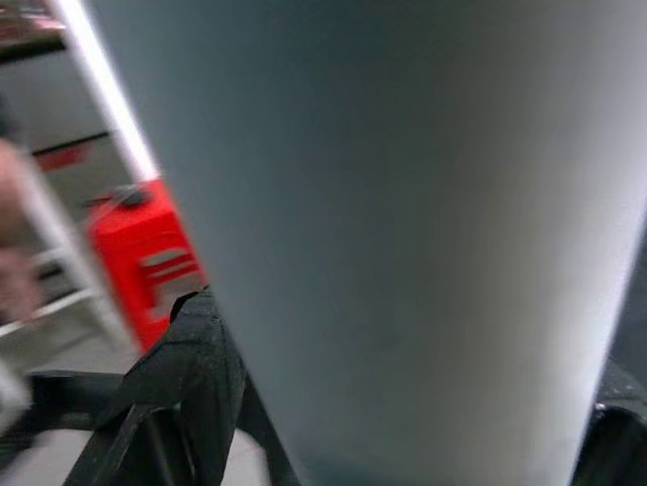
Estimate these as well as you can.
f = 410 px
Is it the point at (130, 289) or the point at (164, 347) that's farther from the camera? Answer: The point at (130, 289)
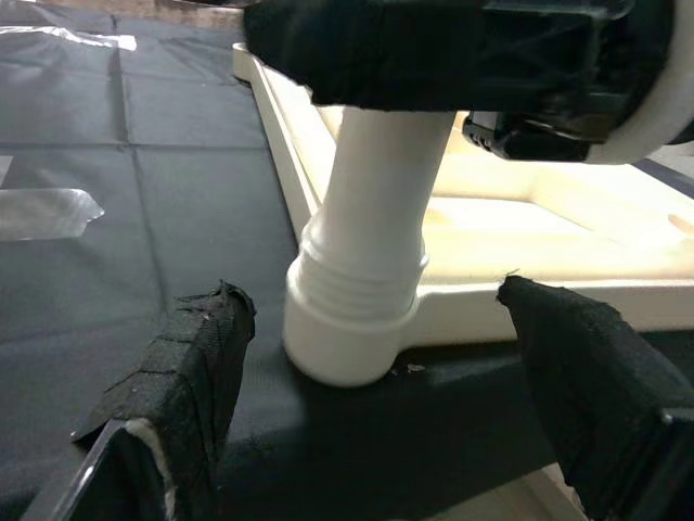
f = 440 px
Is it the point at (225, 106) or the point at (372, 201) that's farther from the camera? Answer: The point at (225, 106)
